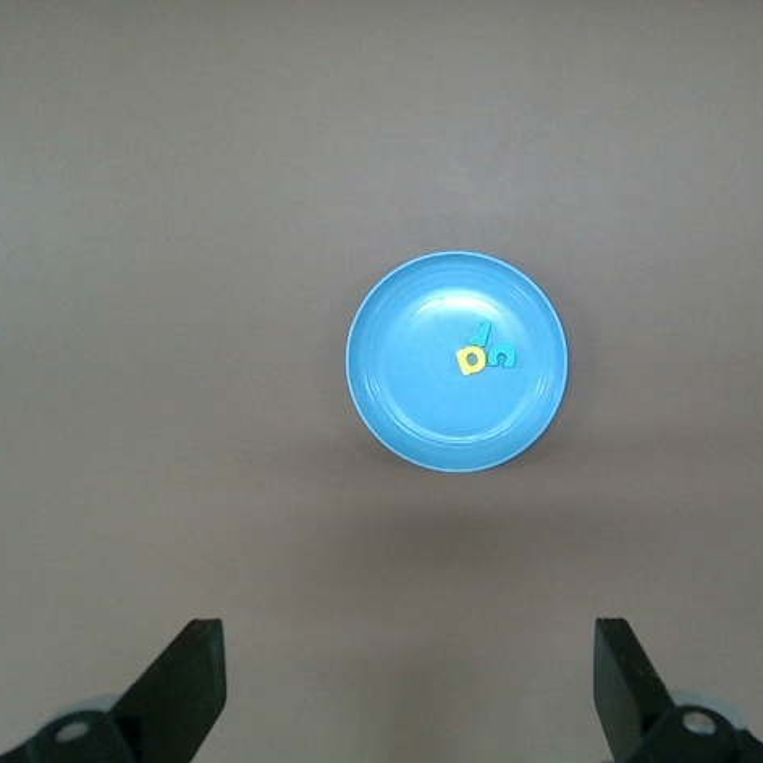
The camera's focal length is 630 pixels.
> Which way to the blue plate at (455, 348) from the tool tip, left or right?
Going by the photo, right.
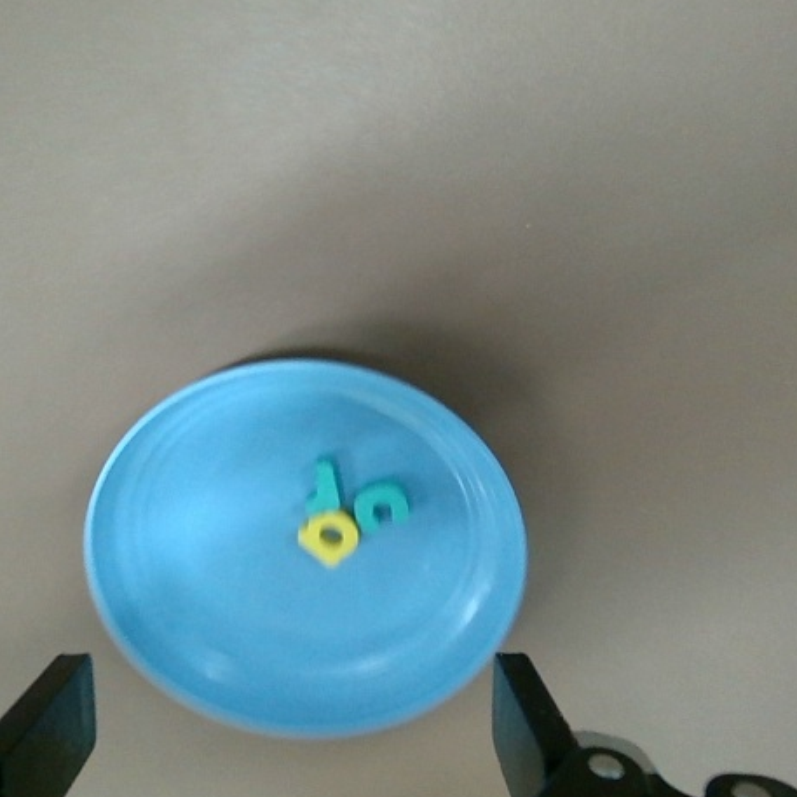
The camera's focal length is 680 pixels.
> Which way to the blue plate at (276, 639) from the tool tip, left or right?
Going by the photo, left.
